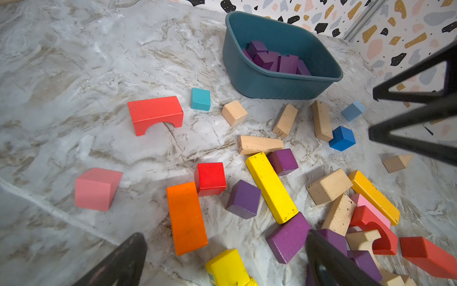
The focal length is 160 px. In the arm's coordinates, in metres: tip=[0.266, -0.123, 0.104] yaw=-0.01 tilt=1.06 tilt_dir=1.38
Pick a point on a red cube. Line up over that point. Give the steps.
Red cube: pixel (210, 178)
Spot straight below the gripper: (205, 244)
Offset right in the image ≈ 0.001 m
Offset up in the image ≈ 0.060 m
Image right, in the arm's axes = (cos(yaw), sin(yaw)) = (cos(-0.01), sin(-0.01)) = (1.000, -0.010)
Image up, in the arm's axes = (-sin(yaw), cos(yaw)) = (0.010, 1.000)
Move = offset right × image right + offset up × image up = 0.001 × (1.000, -0.010) + 0.060 × (0.010, 1.000) = (0.002, 0.060) m
Goal = tip + move = (0.266, -0.123) + (0.002, 0.060) = (0.268, -0.063) m
Distance to move = √(0.002² + 0.060²) = 0.060 m
Lined up before the move (within 0.02 m)? 0.060 ≥ 0.02, so no
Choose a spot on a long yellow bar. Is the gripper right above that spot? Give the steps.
Long yellow bar: pixel (270, 188)
Spot straight below the gripper: (205, 244)
Offset right in the image ≈ 0.085 m
Offset up in the image ≈ 0.061 m
Image right, in the arm's axes = (cos(yaw), sin(yaw)) = (cos(-0.01), sin(-0.01)) = (1.000, -0.010)
Image up, in the arm's axes = (-sin(yaw), cos(yaw)) = (0.010, 1.000)
Move = offset right × image right + offset up × image up = 0.085 × (1.000, -0.010) + 0.061 × (0.010, 1.000) = (0.086, 0.060) m
Goal = tip + move = (0.266, -0.123) + (0.086, 0.060) = (0.352, -0.063) m
Distance to move = √(0.086² + 0.060²) = 0.105 m
Lined up (within 0.02 m)? 0.105 ≥ 0.02, so no
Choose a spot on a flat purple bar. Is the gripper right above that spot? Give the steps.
Flat purple bar: pixel (288, 237)
Spot straight below the gripper: (205, 244)
Offset right in the image ≈ 0.102 m
Offset up in the image ≈ 0.009 m
Image right, in the arm's axes = (cos(yaw), sin(yaw)) = (cos(-0.01), sin(-0.01)) = (1.000, -0.010)
Image up, in the arm's axes = (-sin(yaw), cos(yaw)) = (0.010, 1.000)
Move = offset right × image right + offset up × image up = 0.102 × (1.000, -0.010) + 0.009 × (0.010, 1.000) = (0.102, 0.008) m
Goal = tip + move = (0.266, -0.123) + (0.102, 0.008) = (0.368, -0.115) m
Distance to move = √(0.102² + 0.008²) = 0.102 m
Lined up (within 0.02 m)? 0.102 ≥ 0.02, so no
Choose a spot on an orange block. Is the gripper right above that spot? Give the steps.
Orange block: pixel (185, 217)
Spot straight below the gripper: (205, 244)
Offset right in the image ≈ -0.020 m
Offset up in the image ≈ 0.020 m
Image right, in the arm's axes = (cos(yaw), sin(yaw)) = (cos(-0.01), sin(-0.01)) = (1.000, -0.010)
Image up, in the arm's axes = (-sin(yaw), cos(yaw)) = (0.010, 1.000)
Move = offset right × image right + offset up × image up = -0.020 × (1.000, -0.010) + 0.020 × (0.010, 1.000) = (-0.020, 0.020) m
Goal = tip + move = (0.266, -0.123) + (-0.020, 0.020) = (0.246, -0.103) m
Distance to move = √((-0.020)² + 0.020²) = 0.028 m
Lined up (within 0.02 m)? 0.028 ≥ 0.02, so no
